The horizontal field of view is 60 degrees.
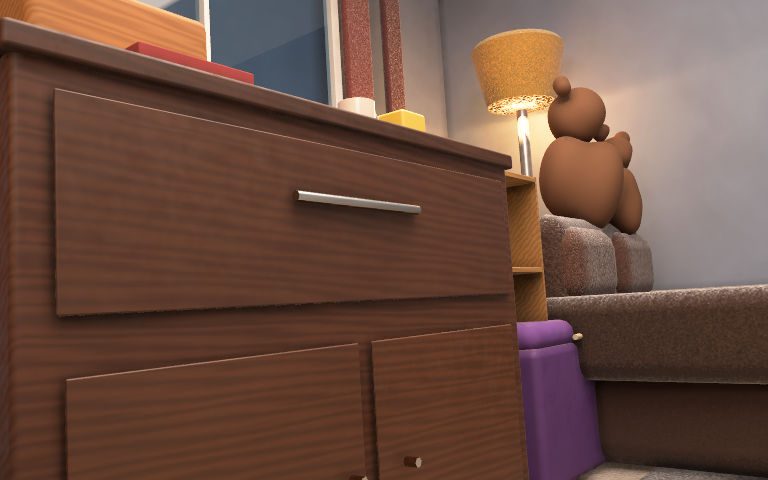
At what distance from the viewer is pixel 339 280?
1.258 meters

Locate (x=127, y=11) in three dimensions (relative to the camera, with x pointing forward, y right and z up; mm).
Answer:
(1167, -448, 399)

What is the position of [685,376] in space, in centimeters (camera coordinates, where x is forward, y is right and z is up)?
(213.3, 96.3, -43.6)

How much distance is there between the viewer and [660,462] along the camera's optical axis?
7.533 feet

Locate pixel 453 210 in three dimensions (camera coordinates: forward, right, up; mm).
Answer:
(1589, 165, 70)

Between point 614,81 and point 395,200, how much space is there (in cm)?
253.8

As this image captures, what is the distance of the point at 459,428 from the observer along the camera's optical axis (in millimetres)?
1510

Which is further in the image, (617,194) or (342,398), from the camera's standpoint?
(617,194)

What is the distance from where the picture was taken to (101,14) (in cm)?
112.8

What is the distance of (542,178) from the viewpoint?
289.7 cm

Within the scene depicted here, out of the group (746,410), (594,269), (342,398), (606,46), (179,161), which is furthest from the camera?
(606,46)

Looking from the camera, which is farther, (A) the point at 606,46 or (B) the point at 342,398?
(A) the point at 606,46

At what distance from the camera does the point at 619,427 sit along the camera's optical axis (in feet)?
7.747

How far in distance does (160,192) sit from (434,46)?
136.28 inches

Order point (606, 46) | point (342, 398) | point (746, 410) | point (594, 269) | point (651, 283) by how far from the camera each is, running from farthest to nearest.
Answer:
point (606, 46) → point (651, 283) → point (594, 269) → point (746, 410) → point (342, 398)

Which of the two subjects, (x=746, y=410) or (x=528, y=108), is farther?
(x=528, y=108)

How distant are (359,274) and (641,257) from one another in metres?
2.119

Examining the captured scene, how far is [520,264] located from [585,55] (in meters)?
1.760

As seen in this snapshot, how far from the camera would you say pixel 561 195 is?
2825mm

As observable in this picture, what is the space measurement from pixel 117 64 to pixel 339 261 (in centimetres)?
52.0

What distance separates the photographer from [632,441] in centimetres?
233.1

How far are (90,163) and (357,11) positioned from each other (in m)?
2.675

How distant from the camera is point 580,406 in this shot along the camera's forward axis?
230.9 cm
